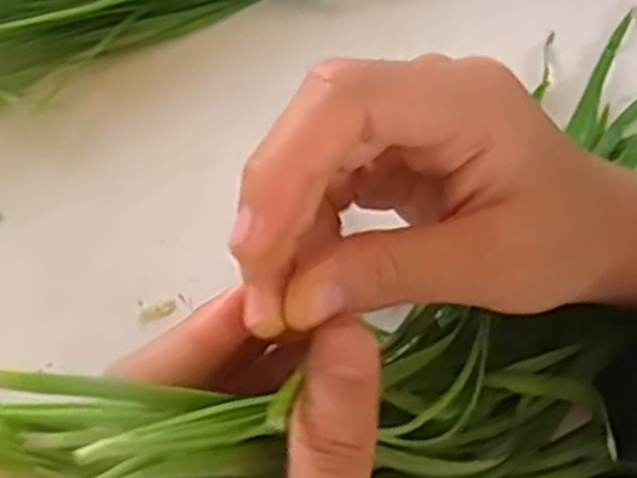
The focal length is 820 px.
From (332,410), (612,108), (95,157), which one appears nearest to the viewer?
(332,410)

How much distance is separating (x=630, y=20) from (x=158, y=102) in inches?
7.82

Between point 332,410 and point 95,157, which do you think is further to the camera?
point 95,157

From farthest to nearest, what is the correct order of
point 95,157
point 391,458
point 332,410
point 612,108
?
point 612,108, point 95,157, point 391,458, point 332,410

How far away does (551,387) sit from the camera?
0.260 m

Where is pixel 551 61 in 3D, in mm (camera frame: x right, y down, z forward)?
(93, -71, 330)

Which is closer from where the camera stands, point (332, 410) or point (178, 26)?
point (332, 410)

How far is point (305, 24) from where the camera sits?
0.316 m

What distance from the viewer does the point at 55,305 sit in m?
0.265

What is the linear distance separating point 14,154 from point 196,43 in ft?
0.261

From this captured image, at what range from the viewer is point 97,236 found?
27.6cm

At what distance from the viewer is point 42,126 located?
0.942 ft

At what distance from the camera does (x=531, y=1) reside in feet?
1.110

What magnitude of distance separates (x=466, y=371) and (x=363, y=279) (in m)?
0.063

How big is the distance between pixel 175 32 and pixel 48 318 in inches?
4.66

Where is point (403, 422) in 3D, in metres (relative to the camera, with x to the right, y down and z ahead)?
(0.022, 0.048, 0.222)

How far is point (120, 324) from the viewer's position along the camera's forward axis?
26.5cm

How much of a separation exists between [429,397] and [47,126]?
163 millimetres

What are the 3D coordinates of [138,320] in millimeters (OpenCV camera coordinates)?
(-58, 26, 265)

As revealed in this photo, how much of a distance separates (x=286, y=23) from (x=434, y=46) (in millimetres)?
59

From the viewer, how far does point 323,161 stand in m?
0.178

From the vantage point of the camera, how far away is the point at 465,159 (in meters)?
0.202
